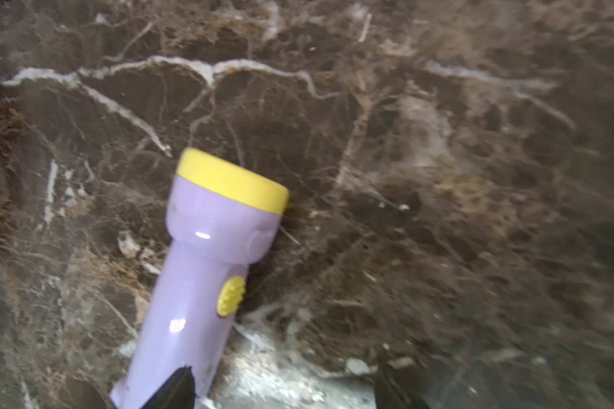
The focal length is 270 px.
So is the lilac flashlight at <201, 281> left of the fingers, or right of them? left
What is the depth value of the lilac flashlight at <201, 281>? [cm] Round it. roughly 10 centimeters
